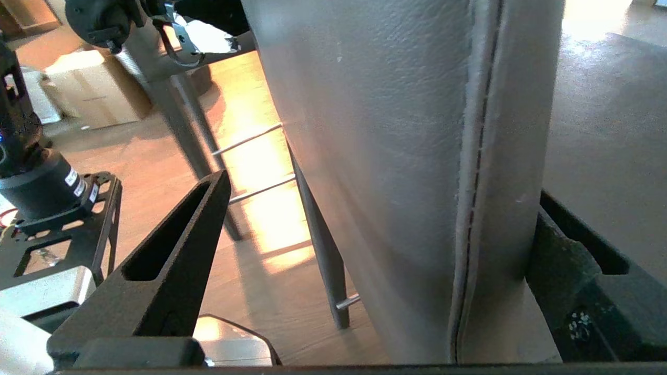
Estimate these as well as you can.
**I'd like the distance from the camera to the spot at column 224, row 106. Give it in m. Reply in plain English.**
About 1.67 metres from the camera.

**The spot at column 244, row 241 is how far from the camera? Give it in m. Reply in plain English.**
Depth: 1.04 metres.

**Find the distance between the spot at column 123, row 126 and the camera. Give it in m. Reply in plain English.**
The camera is 1.72 metres from the spot at column 123, row 126.

**I'd like the distance from the camera to the spot at column 123, row 148. Give it in m. Reply in plain English.**
About 1.57 metres.

**Is the spot at column 269, row 321 farther from the camera than the spot at column 213, row 82?**
no

**what is distance between the spot at column 123, row 148 and the spot at column 269, row 321
Give it in m. Reply in plain English.**
Roughly 1.22 metres in a straight line.

**what's the real distance the spot at column 143, row 150 to the spot at column 123, row 126
Give it in m. Reply in plain English.**
I get 0.32 metres.

